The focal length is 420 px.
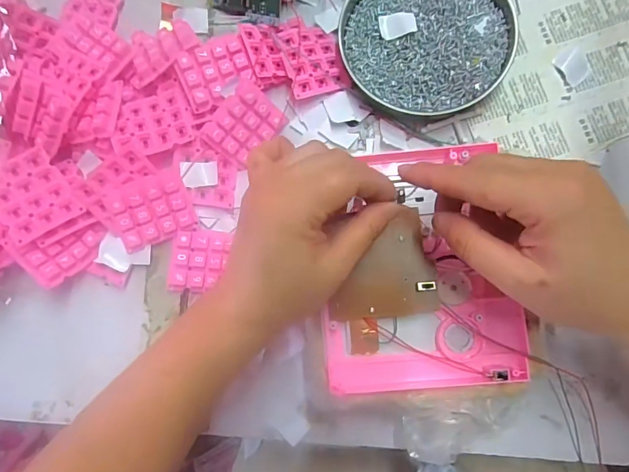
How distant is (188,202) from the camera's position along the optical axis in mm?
331

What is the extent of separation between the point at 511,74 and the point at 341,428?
1.029 feet

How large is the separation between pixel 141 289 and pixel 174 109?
14.6cm

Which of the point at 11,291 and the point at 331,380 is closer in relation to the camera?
the point at 331,380

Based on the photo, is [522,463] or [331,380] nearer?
[331,380]

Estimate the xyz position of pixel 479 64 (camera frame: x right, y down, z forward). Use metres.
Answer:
(0.129, -0.134, 0.327)

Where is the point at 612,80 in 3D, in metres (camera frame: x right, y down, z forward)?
(0.240, -0.125, 0.337)

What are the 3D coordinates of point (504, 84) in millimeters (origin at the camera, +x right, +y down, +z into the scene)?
(157, -124, 344)

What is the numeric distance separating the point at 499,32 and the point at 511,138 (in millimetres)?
84

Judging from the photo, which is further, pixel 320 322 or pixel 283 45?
pixel 283 45

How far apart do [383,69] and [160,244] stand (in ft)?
0.76

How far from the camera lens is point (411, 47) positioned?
0.35 metres

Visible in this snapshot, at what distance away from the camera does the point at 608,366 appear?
298 mm

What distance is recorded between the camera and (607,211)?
0.641ft

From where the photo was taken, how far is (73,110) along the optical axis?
0.31 m

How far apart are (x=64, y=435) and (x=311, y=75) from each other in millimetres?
304

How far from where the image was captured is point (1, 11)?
12.34 inches

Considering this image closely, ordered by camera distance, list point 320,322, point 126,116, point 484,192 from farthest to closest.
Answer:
point 126,116 → point 320,322 → point 484,192

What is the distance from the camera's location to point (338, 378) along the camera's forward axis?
0.29 meters

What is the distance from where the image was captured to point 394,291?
29.0 cm

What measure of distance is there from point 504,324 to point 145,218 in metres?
0.27

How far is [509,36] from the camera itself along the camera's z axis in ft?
1.08

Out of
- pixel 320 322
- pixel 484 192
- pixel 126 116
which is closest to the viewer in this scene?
pixel 484 192
